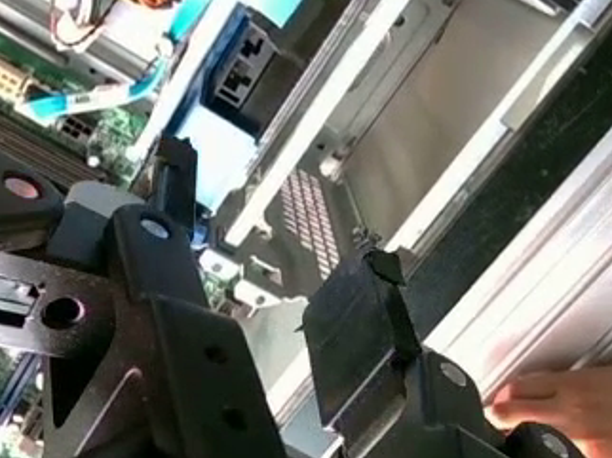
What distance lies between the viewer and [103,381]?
97 mm

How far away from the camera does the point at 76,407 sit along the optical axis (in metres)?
0.102

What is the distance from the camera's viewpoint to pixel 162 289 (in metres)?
0.098

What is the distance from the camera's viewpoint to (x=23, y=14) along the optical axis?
0.352 metres

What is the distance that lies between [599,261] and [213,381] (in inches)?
15.93

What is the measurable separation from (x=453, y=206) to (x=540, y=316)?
0.844ft

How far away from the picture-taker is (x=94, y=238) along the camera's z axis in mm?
111

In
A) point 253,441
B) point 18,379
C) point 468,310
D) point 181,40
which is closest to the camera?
point 253,441

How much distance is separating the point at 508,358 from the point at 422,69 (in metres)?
0.199

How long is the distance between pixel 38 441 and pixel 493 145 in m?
0.341

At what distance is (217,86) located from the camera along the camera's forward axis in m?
0.225

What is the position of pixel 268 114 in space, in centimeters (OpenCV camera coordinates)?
(-1.1, -3.4, 22.8)

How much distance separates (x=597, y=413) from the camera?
0.458 metres

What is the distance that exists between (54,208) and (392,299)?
6.7 centimetres

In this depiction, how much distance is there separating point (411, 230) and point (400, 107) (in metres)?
0.147

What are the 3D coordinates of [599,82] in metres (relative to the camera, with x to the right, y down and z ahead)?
(0.077, -0.039, 0.211)

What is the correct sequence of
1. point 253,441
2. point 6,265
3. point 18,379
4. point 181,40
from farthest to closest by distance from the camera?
1. point 18,379
2. point 181,40
3. point 6,265
4. point 253,441

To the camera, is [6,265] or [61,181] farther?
[61,181]

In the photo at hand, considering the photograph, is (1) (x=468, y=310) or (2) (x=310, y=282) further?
(1) (x=468, y=310)

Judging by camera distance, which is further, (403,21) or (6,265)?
(403,21)

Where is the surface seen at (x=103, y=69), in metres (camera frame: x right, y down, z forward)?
(-0.099, -0.078, 0.367)

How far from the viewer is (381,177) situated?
341 mm

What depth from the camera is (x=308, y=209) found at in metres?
0.335
